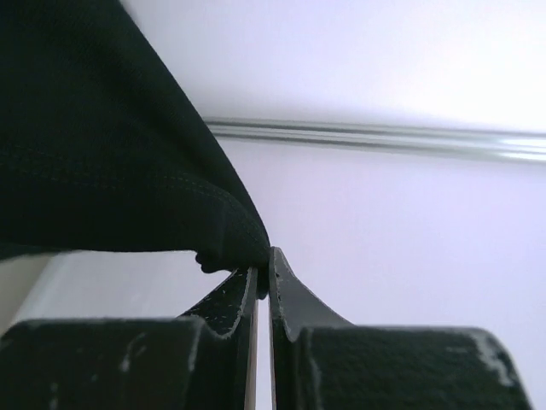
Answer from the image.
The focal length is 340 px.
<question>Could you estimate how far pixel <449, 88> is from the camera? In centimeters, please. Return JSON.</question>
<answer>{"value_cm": 44.5}</answer>
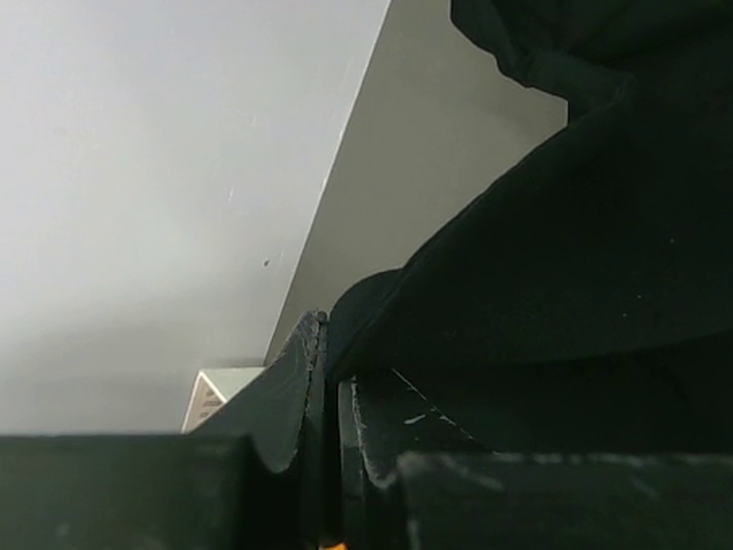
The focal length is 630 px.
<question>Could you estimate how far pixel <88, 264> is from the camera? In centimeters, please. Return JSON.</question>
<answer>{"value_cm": 50.7}</answer>
